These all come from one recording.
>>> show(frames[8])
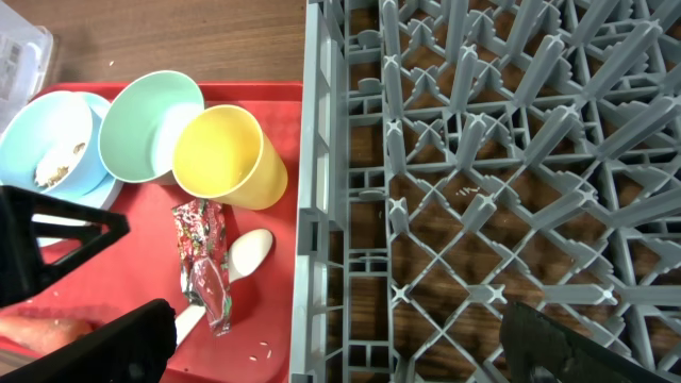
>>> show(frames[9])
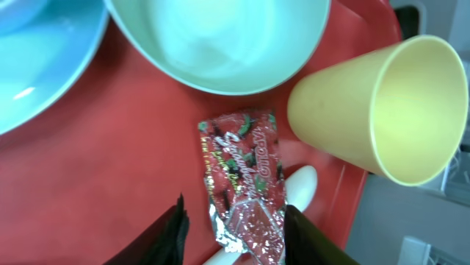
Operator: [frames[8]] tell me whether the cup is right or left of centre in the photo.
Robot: left
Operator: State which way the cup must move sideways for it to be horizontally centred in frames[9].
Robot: left
